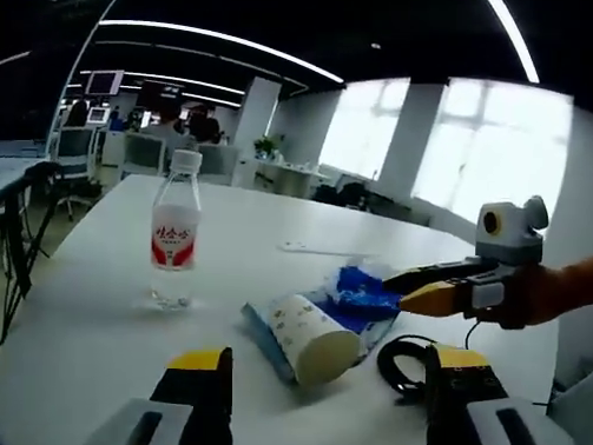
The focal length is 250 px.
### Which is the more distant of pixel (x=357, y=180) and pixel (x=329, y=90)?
pixel (x=329, y=90)

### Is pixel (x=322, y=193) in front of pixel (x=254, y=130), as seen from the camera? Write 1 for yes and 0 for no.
1

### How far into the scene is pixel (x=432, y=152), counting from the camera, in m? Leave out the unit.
2.7

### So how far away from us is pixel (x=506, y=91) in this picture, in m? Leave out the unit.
1.8

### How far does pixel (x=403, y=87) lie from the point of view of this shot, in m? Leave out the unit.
3.2

